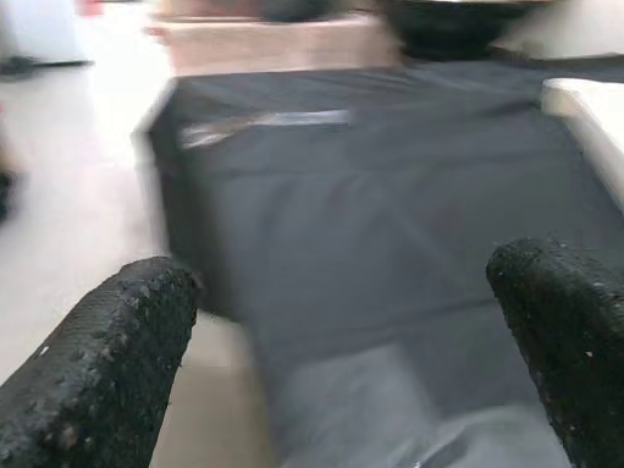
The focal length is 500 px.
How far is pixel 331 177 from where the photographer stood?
17.43 inches

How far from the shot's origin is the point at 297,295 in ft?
1.019

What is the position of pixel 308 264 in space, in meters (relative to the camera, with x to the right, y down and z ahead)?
(-0.003, 0.020, 0.337)

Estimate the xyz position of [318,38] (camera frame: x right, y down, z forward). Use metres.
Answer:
(0.015, -0.482, 1.213)

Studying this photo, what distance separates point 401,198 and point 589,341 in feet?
1.143

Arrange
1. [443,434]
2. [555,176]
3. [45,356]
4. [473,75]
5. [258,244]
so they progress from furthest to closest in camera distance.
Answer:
[473,75] > [555,176] > [258,244] > [443,434] > [45,356]

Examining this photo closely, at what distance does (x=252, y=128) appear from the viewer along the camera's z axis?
53.6 cm

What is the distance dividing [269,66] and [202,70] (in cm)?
16.2

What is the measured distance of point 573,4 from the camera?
99.7 cm

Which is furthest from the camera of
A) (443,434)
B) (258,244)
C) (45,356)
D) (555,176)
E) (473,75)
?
(473,75)

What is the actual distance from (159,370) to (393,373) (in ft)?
0.650

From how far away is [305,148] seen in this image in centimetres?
49.6

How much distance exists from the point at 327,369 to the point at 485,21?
0.912 m

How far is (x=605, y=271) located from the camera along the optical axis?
0.077m

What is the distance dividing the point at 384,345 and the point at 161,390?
0.208m

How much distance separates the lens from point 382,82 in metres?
0.775

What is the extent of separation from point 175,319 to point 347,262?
0.255 m

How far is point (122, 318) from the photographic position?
0.072 meters

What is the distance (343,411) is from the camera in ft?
0.791

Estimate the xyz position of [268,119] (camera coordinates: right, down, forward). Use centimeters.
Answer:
(-5.0, -13.2, 56.6)

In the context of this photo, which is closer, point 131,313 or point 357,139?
point 131,313

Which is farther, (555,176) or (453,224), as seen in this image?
(555,176)

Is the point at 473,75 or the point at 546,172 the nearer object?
the point at 546,172
